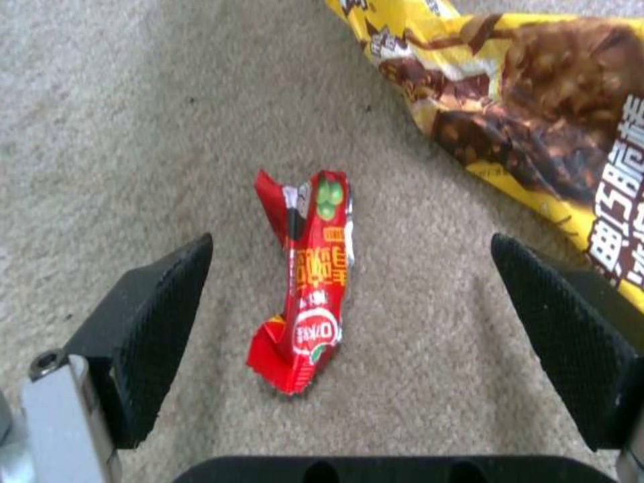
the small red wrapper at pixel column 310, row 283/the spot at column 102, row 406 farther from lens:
The small red wrapper at pixel column 310, row 283.
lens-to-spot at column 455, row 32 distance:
5.7 in.
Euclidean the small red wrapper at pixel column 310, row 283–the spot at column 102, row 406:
2.9 in.
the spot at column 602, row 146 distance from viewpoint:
4.9 in.
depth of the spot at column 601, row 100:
4.7 in.
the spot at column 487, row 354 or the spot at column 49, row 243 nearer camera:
The spot at column 487, row 354.
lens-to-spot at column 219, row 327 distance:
5.6 in.
